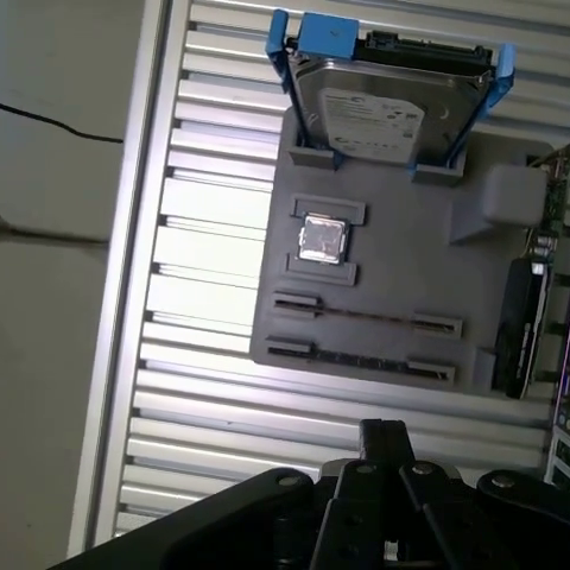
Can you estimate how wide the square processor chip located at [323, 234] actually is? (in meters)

approx. 0.036m

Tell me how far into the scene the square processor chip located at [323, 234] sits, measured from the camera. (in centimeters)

approx. 35.8cm

